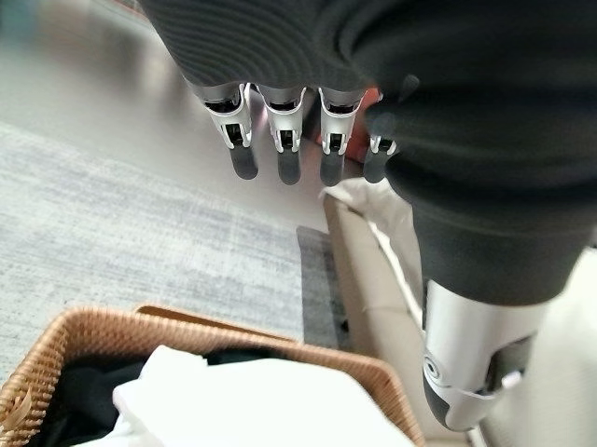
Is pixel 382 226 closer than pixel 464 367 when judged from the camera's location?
No

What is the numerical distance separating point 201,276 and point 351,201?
0.481 meters

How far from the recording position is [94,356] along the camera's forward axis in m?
0.302

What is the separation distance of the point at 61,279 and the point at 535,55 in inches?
28.54

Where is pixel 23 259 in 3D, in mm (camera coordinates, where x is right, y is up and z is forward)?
(-542, -37, 560)

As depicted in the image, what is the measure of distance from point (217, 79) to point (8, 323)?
0.610 metres

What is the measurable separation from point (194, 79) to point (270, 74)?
22mm

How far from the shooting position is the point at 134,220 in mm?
780

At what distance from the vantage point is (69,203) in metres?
0.730

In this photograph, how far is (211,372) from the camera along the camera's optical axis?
283 millimetres

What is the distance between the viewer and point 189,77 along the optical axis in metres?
0.080

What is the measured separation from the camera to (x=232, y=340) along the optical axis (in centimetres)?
34.0

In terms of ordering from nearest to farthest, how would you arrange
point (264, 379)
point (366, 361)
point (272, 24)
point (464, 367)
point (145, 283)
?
point (272, 24), point (464, 367), point (264, 379), point (366, 361), point (145, 283)

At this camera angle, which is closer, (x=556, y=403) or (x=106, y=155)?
(x=556, y=403)

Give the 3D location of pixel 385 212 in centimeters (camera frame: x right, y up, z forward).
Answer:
(22.0, 7.5, 78.6)

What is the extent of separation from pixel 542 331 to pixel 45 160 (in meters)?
1.179

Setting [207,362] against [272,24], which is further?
[207,362]

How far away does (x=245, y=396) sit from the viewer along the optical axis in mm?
265

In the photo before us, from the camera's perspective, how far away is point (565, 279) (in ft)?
0.202

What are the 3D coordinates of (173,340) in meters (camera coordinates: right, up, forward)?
(-0.143, -0.110, 0.320)

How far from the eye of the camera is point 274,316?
70.8cm

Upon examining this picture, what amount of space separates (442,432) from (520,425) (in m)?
0.083

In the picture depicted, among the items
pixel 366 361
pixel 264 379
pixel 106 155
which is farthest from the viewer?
pixel 106 155
